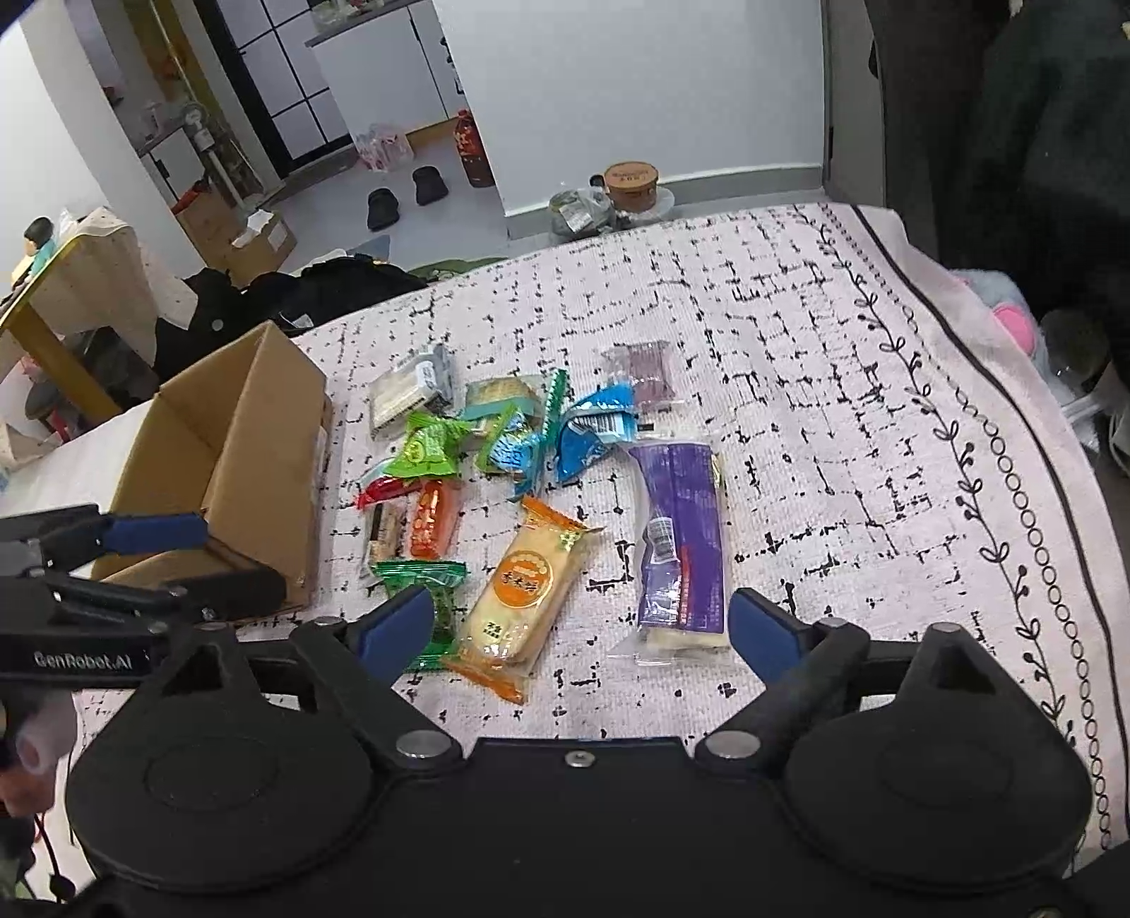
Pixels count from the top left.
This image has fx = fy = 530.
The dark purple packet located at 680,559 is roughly 3.9 cm across.
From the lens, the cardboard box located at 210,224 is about 144.7 cm away.
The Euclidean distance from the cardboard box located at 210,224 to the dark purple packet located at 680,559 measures 208.7 cm.
